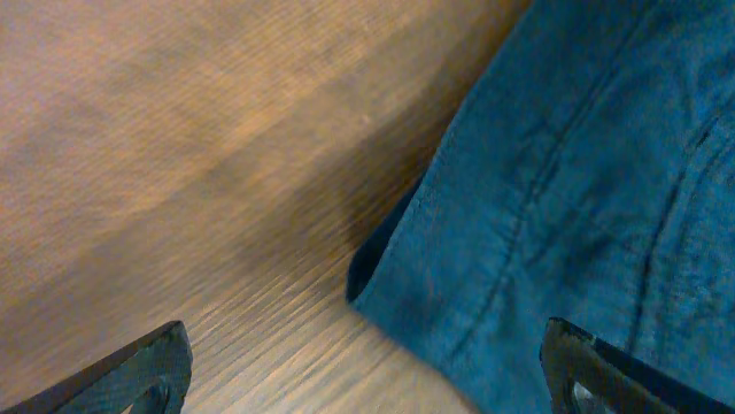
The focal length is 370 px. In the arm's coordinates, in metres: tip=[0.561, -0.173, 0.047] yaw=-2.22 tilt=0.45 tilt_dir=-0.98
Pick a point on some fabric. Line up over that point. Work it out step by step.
Fabric: at (563, 220)
Where the gripper would land: (345, 290)
Offset right in the image ≈ 0.093 m
Offset up in the image ≈ 0.027 m
Image right, in the arm's axes = (cos(yaw), sin(yaw)) = (cos(-2.22), sin(-2.22)) = (-0.605, -0.797)
Image up, in the arm's axes = (-sin(yaw), cos(yaw)) = (0.797, -0.605)
Move = offset right × image right + offset up × image up = 0.093 × (-0.605, -0.797) + 0.027 × (0.797, -0.605) = (-0.035, -0.090) m
New position = tip + move = (0.561, -0.173) + (-0.035, -0.090) = (0.526, -0.263) m
Distance to move = √((-0.035)² + (-0.090)²) = 0.097 m
Already lined up (within 0.02 m)? 0.097 ≥ 0.02, so no
